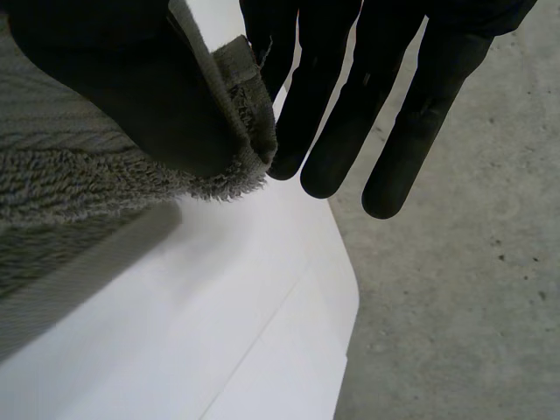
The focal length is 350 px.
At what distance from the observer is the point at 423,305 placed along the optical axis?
21.18 inches

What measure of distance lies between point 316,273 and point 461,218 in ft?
0.81

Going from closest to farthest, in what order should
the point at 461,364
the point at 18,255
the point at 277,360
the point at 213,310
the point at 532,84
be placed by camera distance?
the point at 18,255
the point at 213,310
the point at 277,360
the point at 532,84
the point at 461,364

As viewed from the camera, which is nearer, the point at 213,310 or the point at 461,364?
the point at 213,310

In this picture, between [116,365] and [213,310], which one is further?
[213,310]

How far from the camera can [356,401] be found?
24.40 inches

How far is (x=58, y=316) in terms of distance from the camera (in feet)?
0.43

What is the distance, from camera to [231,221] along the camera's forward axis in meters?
0.26

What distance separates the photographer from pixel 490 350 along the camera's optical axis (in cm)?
51.7

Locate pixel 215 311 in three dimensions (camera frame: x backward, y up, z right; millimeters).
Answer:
(-213, -65, -38)

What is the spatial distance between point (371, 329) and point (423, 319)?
85mm

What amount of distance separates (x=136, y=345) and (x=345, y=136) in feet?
0.43

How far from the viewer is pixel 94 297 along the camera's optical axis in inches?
5.78

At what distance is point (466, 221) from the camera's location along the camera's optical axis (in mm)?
488

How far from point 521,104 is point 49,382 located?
1.761ft

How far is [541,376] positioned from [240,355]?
520 mm

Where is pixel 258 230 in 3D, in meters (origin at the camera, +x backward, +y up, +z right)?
(-0.297, -0.020, -0.016)

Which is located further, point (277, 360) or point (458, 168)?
point (458, 168)

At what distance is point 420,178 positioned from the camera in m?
0.50

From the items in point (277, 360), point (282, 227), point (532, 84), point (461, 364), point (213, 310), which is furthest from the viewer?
point (461, 364)

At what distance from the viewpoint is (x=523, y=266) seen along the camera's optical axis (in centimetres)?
47.6

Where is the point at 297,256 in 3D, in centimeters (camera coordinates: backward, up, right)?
(-35.5, -5.1, 2.1)

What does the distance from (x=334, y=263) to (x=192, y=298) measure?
0.985ft
